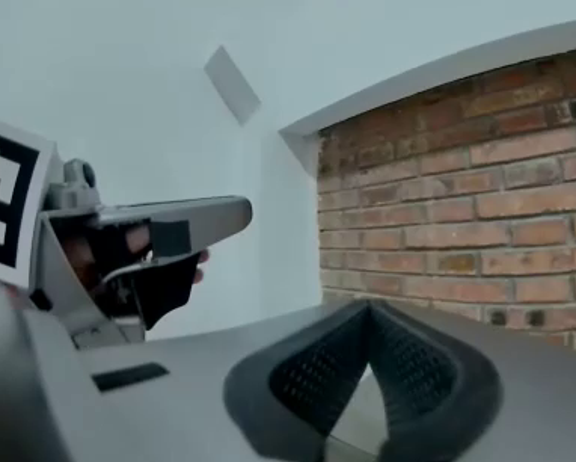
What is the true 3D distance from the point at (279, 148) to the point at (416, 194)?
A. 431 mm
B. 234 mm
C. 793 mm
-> A
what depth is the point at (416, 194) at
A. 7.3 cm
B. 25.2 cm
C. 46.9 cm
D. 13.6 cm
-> C
